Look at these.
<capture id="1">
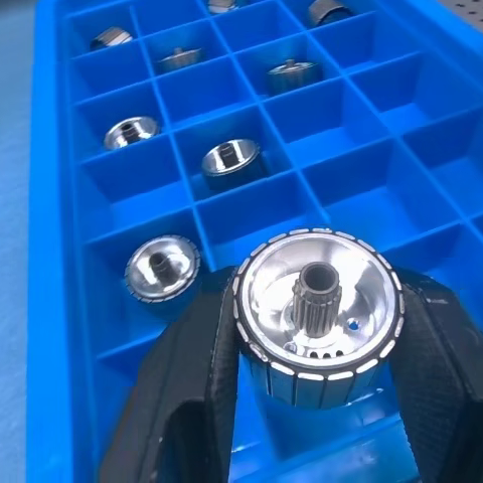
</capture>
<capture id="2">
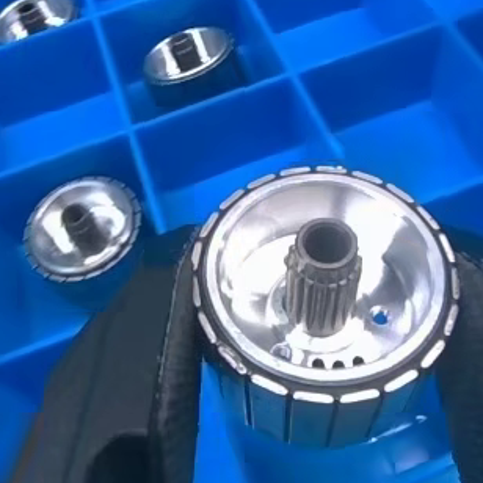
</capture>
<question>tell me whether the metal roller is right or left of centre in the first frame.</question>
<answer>Right.</answer>
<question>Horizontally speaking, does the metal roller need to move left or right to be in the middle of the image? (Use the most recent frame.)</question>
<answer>Left.</answer>
